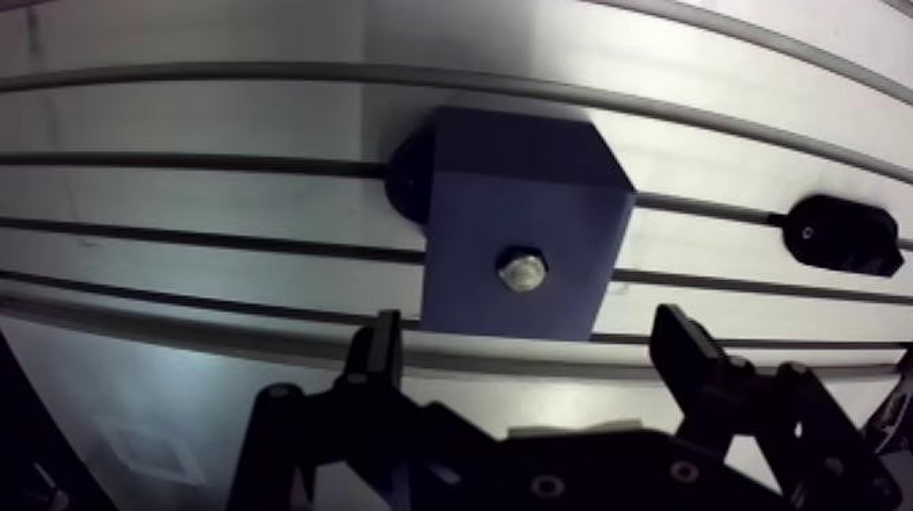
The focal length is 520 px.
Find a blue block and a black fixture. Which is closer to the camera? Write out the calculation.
Blue block: at (523, 238), depth ≈ 19.0 cm
Black fixture: at (843, 234), depth ≈ 24.2 cm
Comparison: 19.0 < 24.2
Closer: blue block
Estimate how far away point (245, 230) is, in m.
0.275
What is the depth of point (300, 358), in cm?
32.1
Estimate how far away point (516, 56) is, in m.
0.216
